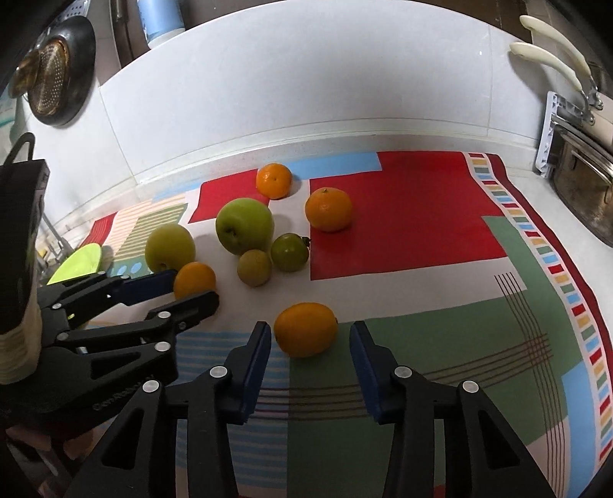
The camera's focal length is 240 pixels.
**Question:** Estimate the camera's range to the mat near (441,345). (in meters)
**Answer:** 0.122 meters.

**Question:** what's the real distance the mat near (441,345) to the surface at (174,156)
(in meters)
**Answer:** 0.398 meters.

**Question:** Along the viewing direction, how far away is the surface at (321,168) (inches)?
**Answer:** 10.9 inches.

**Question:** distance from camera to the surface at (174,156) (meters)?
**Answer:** 0.294 meters.

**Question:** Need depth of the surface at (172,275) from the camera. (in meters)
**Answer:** 0.166 meters.

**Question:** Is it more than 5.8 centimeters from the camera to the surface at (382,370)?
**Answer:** Yes.

